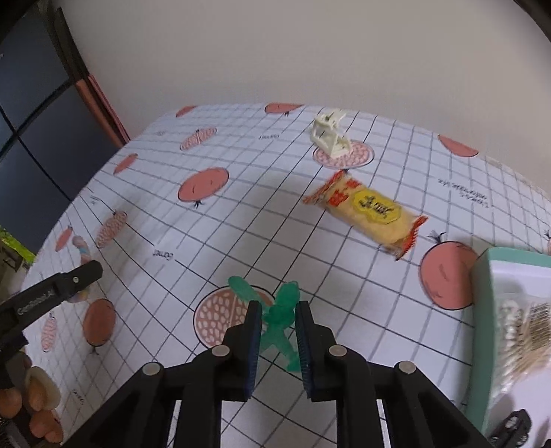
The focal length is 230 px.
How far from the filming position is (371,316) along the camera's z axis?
14.4 cm

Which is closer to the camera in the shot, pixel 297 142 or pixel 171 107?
pixel 297 142

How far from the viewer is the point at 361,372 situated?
6.1 cm

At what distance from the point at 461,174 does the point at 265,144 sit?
0.855 feet

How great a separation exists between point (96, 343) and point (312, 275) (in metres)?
0.249

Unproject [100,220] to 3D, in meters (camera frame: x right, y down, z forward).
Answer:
(-0.304, -0.016, 0.313)

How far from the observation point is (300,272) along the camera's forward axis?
7.05 inches

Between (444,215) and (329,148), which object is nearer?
(444,215)

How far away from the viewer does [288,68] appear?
372 mm

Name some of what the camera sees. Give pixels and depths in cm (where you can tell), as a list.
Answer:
- mint-rimmed box (481,320)
- yellow snack packet (367,212): 16.8 cm
- cream plastic clip (328,135): 24.7 cm

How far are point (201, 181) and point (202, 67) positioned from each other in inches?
16.32

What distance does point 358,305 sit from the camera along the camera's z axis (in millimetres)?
152

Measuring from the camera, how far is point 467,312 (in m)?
0.121

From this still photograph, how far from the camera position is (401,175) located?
0.722 feet

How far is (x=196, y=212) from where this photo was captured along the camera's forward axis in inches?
9.87

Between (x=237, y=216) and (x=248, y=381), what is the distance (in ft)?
0.600

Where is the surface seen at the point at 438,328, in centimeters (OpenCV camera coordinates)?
(12.1, 7.2, 12.3)

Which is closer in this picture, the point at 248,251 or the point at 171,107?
the point at 248,251
